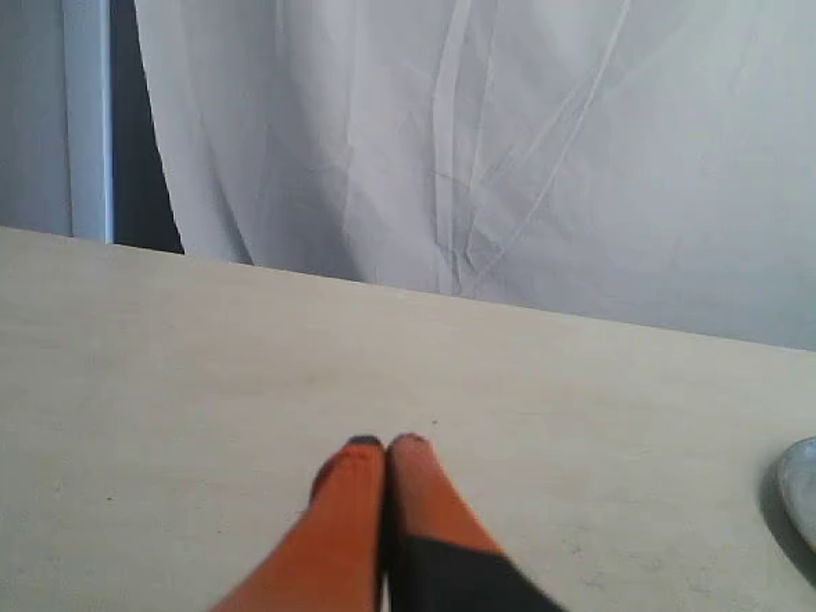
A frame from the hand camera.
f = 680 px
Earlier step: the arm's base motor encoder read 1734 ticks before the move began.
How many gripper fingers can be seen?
Two
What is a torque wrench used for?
A torque wrench is used to tighten a bolt or nut to a set amount of turning force.
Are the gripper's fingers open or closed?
Closed
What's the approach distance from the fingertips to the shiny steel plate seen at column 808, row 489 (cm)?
26.5
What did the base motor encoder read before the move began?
The base motor encoder read 1734 ticks.
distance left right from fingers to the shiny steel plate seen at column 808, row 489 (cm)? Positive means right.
26.7
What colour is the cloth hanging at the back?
White or pale grey
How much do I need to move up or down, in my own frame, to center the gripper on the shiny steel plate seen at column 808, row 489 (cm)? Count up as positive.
-19.2
